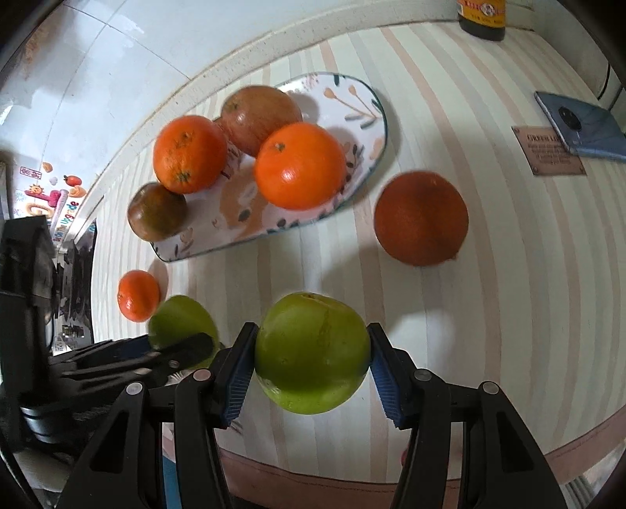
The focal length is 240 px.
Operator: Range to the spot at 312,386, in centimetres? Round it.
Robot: about 8 centimetres
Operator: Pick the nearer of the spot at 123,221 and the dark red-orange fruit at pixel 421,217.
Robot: the dark red-orange fruit at pixel 421,217
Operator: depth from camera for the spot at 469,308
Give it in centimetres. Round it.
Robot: about 13 centimetres
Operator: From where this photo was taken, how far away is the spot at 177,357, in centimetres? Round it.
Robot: about 12 centimetres
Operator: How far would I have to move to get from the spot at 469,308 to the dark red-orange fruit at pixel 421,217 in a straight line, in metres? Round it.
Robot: about 0.07 metres
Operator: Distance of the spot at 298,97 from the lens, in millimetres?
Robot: about 189 millimetres
